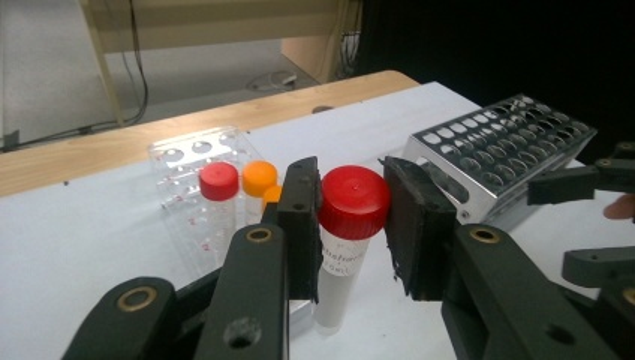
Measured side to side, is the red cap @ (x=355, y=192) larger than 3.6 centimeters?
No
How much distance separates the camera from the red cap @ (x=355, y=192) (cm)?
10.1
